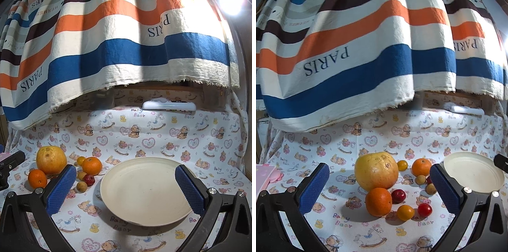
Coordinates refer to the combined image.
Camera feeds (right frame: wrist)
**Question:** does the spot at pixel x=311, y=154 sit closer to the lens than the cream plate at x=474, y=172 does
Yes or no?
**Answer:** no

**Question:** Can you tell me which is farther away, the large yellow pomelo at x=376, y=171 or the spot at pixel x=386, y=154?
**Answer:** spot at pixel x=386, y=154

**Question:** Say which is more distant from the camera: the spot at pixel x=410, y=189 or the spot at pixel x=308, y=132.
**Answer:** spot at pixel x=308, y=132

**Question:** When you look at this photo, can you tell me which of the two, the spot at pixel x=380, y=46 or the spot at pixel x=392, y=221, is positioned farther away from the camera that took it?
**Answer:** spot at pixel x=380, y=46

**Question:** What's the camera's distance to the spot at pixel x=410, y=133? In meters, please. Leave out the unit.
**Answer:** 0.322

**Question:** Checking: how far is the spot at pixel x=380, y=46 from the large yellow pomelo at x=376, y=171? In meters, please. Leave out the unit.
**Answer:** 0.237

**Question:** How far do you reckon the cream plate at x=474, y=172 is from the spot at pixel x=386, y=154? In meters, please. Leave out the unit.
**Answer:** 0.256

